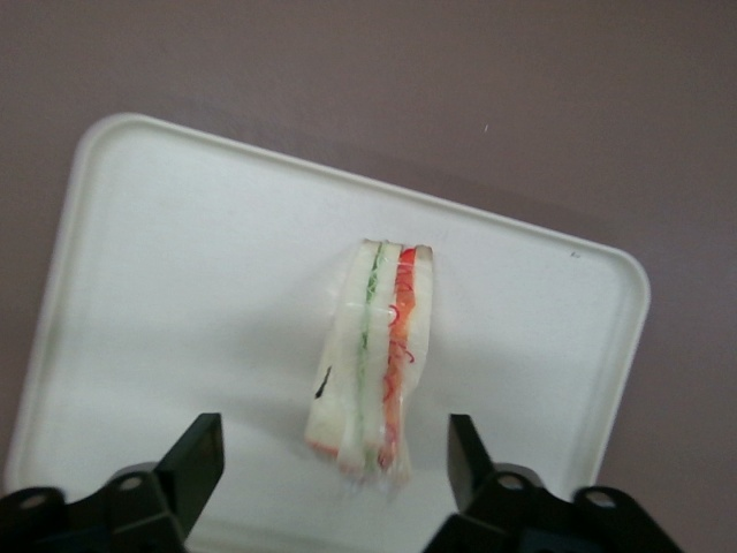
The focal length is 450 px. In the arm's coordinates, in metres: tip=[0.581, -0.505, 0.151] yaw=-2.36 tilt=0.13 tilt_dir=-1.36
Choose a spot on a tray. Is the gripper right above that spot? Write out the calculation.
Tray: pixel (174, 300)
Spot straight below the gripper: (337, 360)
Error right in the picture ≈ -0.105 m
Error up in the picture ≈ 0.036 m
Picture right, in the arm's axes = (cos(yaw), sin(yaw)) = (cos(-2.36), sin(-2.36)) = (-0.710, -0.704)
Picture up, in the arm's axes = (-sin(yaw), cos(yaw)) = (0.704, -0.710)
Move = error right × picture right + error up × picture up = -0.105 × (-0.710, -0.704) + 0.036 × (0.704, -0.710) = (0.100, 0.048) m
New position = tip + move = (0.581, -0.505) + (0.100, 0.048) = (0.681, -0.457) m
Length of the move = √(0.100² + 0.048²) = 0.111 m
Lined up (within 0.02 m)? 0.111 ≥ 0.02, so no
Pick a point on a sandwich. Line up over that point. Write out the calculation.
Sandwich: pixel (374, 361)
Spot straight below the gripper: (337, 360)
Error right in the picture ≈ 0.022 m
Error up in the picture ≈ 0.001 m
Picture right, in the arm's axes = (cos(yaw), sin(yaw)) = (cos(-2.36), sin(-2.36)) = (-0.710, -0.704)
Picture up, in the arm's axes = (-sin(yaw), cos(yaw)) = (0.704, -0.710)
Move = error right × picture right + error up × picture up = 0.022 × (-0.710, -0.704) + 0.001 × (0.704, -0.710) = (-0.015, -0.016) m
New position = tip + move = (0.581, -0.505) + (-0.015, -0.016) = (0.566, -0.521) m
Length of the move = √((-0.015)² + (-0.016)²) = 0.022 m
Lined up before moving (within 0.02 m)? 0.022 ≥ 0.02, so no
